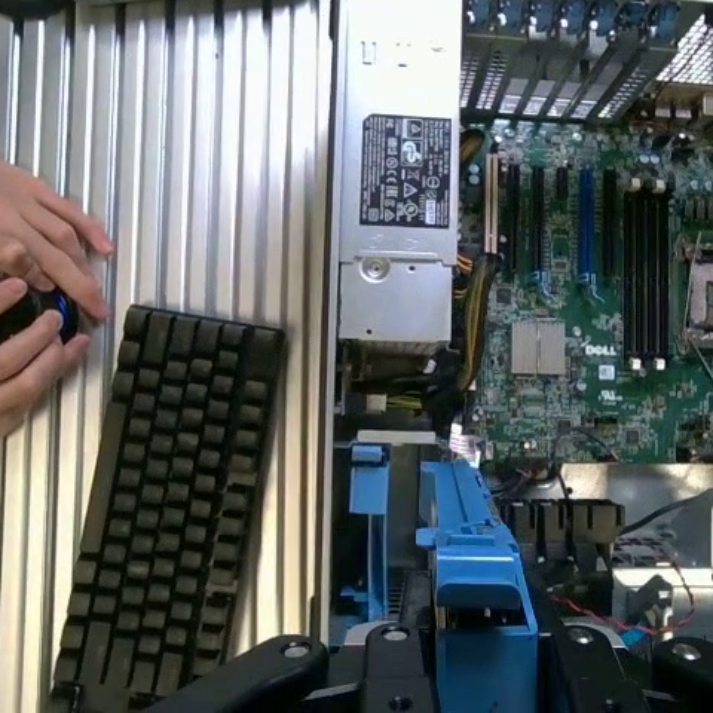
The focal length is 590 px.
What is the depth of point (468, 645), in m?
0.102
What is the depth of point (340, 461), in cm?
33.8
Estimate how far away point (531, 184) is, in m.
0.489
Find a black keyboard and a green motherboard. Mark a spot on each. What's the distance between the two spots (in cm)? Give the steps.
Black keyboard: pixel (176, 490), depth ≈ 44.2 cm
Green motherboard: pixel (565, 394), depth ≈ 48.2 cm
Difference in the image plane ≈ 31.2 cm
Depth difference = 48.2 − 44.2 = 4.0 cm
Straight-line distance = √(difference in the image plane² + depth difference²) = √(31.2² + 4.0²) = 31.5 cm
